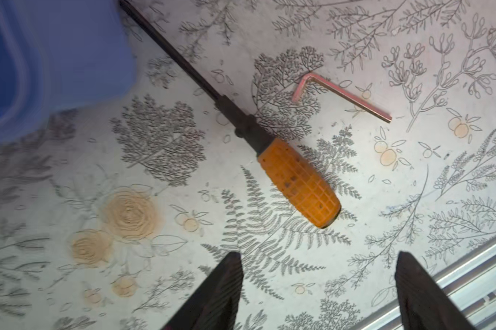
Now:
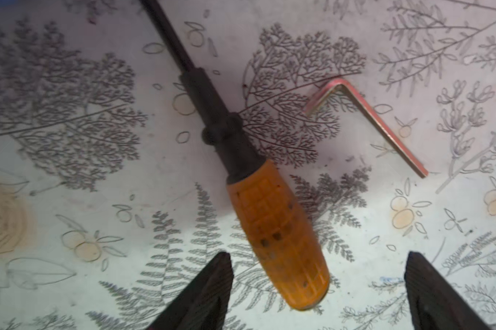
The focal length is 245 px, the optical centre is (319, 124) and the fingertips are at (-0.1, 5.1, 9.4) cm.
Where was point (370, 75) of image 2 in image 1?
[329, 64]
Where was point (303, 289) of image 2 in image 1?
[320, 210]
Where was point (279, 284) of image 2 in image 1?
[304, 210]
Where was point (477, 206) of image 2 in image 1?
[445, 134]
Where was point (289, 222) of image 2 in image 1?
[299, 167]
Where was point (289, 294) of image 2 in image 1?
[313, 216]
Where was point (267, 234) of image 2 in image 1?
[286, 178]
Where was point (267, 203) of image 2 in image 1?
[282, 160]
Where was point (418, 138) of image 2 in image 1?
[378, 96]
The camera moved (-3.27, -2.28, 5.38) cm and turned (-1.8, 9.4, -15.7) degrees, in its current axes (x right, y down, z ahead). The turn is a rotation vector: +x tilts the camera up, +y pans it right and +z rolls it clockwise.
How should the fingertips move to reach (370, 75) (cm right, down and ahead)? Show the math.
Match in image 1: (329, 64)
Lens distortion: small
Corrected for the turn = (329, 64) rotated by (1.8, -9.4, 15.7) degrees = (306, 55)
Disparity in x = 306 - 370 = -64 px
Pixels from centre = 306 - 319 = -13 px
Depth = (focal length × move right - pixels from centre × move ahead) / disparity = (245 × (-3.27) - (-13) × 5.38) / (-64) = (-801.15 - (-69.94)) / (-64) = -731.21 / (-64) = 11.4 cm
Right of the camera = (x - centre x) × depth / focal length = (370 - 319) × 11.4 / 245 = 2.4 cm
Down from the camera = (y - centre y) × depth / focal length = (75 - 124) × 11.4 / 245 = -2.3 cm
From the fingertips = (right, down, depth) - fingertips = (2.4, -2.3, 11.4) - (-0.1, 5.1, 9.4) = (2.5, -7.4, 2.0) cm
Between the fingers? no
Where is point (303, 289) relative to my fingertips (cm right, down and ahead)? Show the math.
Match in image 1: (320, 210)
Lens distortion: small
Corrected for the turn = (320, 210) rotated by (1.8, -9.4, 15.7) degrees = (257, 195)
Disparity in y = 195 - 289 = -94 px
Pixels from centre = 195 - 124 = 71 px
Depth = (focal length × move down - pixels from centre × move ahead) / disparity = (245 × (-2.28) - 71 × 5.38) / (-94) = (-558.6 - 381.98) / (-94) = -940.58 / (-94) = 10.0 cm
Right of the camera ≈ -0.6 cm
Down from the camera ≈ 6.3 cm
From the fingertips = (right, down, depth) - fingertips = (-0.6, 6.3, 10.0) - (-0.1, 5.1, 9.4) = (-0.5, 1.2, 0.6) cm
Between the fingers? maybe
